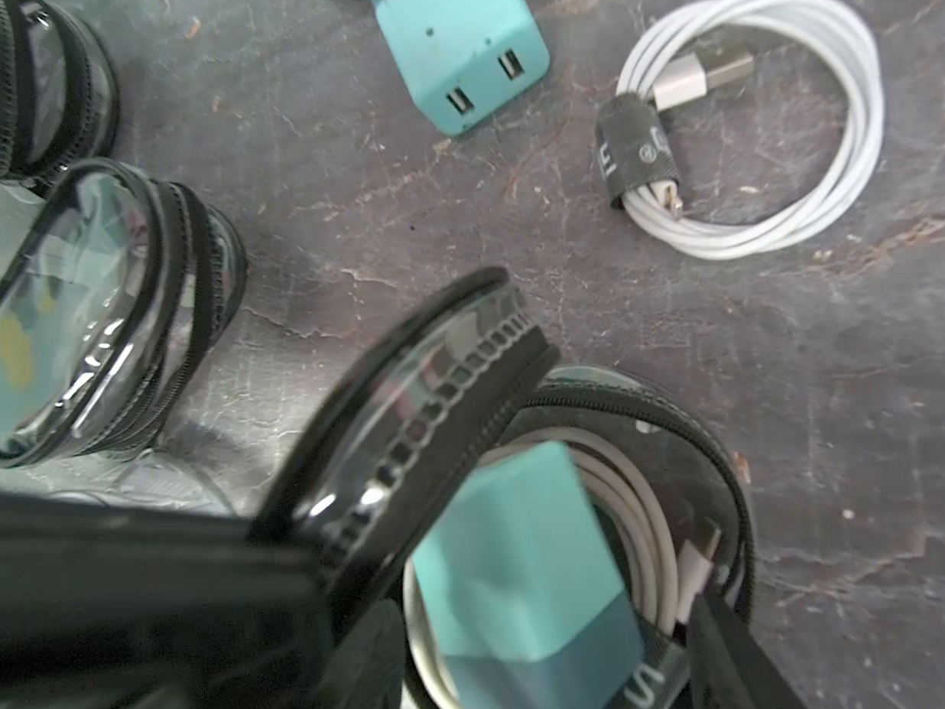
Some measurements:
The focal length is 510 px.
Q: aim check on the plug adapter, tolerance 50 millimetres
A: nope
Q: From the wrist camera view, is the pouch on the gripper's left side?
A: yep
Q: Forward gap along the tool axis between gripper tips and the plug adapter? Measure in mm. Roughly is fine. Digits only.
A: 101
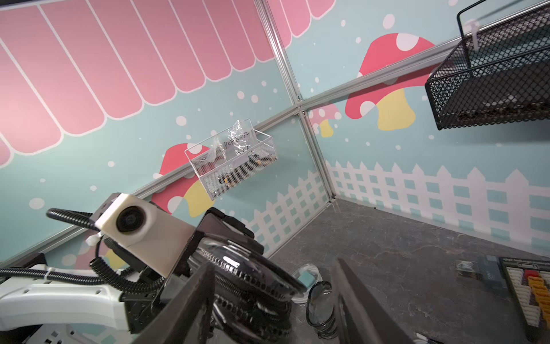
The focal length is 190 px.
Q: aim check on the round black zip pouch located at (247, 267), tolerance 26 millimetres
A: yep
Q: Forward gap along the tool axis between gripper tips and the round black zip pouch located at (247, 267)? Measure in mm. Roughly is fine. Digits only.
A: 9
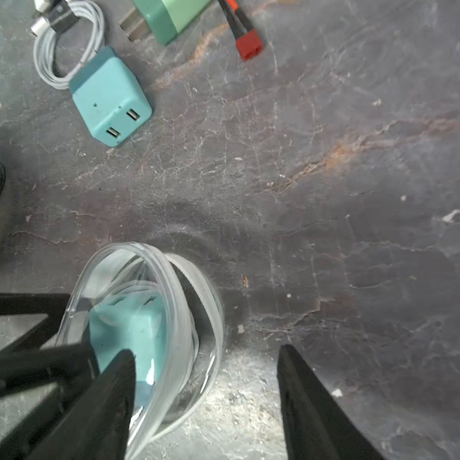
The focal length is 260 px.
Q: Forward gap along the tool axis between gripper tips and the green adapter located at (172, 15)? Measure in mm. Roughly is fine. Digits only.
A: 142
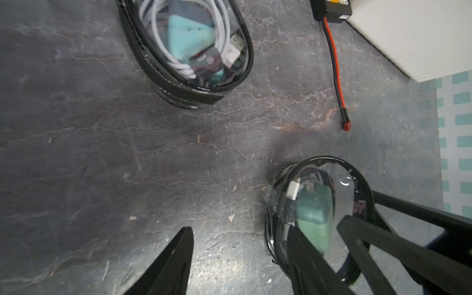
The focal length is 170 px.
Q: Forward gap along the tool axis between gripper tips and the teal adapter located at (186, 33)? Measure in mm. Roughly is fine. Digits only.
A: 71
